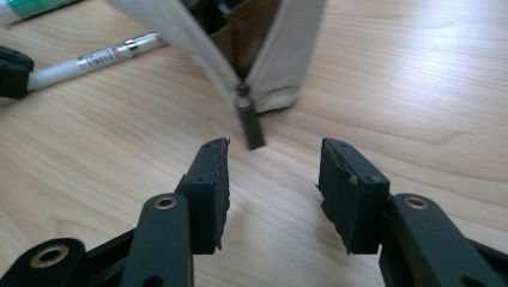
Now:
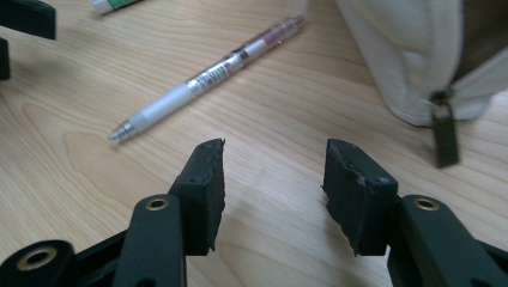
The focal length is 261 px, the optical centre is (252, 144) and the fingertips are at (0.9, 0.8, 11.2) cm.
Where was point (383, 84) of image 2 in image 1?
[213, 81]
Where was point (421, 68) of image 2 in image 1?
[210, 68]
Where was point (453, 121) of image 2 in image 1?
[255, 110]
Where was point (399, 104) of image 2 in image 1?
[226, 98]
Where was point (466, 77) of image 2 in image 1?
[249, 74]
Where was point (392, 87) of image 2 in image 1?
[218, 84]
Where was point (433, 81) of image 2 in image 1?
[227, 79]
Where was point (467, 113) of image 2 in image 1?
[274, 103]
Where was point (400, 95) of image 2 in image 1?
[222, 90]
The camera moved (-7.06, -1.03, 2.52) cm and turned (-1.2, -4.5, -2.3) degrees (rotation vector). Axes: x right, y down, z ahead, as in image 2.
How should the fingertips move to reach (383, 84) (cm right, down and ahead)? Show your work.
Match in image 1: (213, 81)
Lens distortion: small
With the camera's turn undone = (213, 81) rotated by (1.2, 4.5, 2.3) degrees = (236, 75)
Parallax in x = 236 - 383 = -147 px
Pixels from centre = 236 - 252 = -16 px
Depth = (focal length * move right - pixels from centre * move ahead) / parallax = (261 * (-7.06) - (-16) * 2.52) / (-147) = (-1842.66 - (-40.32)) / (-147) = -1802.34 / (-147) = 12.3 cm
Right of the camera = (x - centre x) * depth / focal length = (383 - 252) * 12.3 / 261 = 6.2 cm
Down from the camera = (y - centre y) * depth / focal length = (84 - 144) * 12.3 / 261 = -2.8 cm
From the fingertips = (right, down, depth) - fingertips = (6.2, -2.8, 12.3) - (0.9, 0.8, 11.2) = (5.3, -3.6, 1.1) cm
Between the fingers? no
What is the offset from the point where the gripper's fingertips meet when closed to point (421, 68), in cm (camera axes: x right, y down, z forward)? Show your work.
Match in image 1: (210, 68)
Lens distortion: small
With the camera's turn undone = (210, 68) rotated by (1.2, 4.5, 2.3) degrees = (234, 62)
Parallax in x = 234 - 421 = -187 px
Pixels from centre = 234 - 252 = -18 px
Depth = (focal length * move right - pixels from centre * move ahead) / parallax = (261 * (-7.06) - (-18) * 2.52) / (-187) = (-1842.66 - (-45.36)) / (-187) = -1797.3 / (-187) = 9.6 cm
Right of the camera = (x - centre x) * depth / focal length = (421 - 252) * 9.6 / 261 = 6.2 cm
Down from the camera = (y - centre y) * depth / focal length = (68 - 144) * 9.6 / 261 = -2.8 cm
From the fingertips = (right, down, depth) - fingertips = (6.2, -2.8, 9.6) - (0.9, 0.8, 11.2) = (5.3, -3.6, -1.6) cm
Between the fingers? no
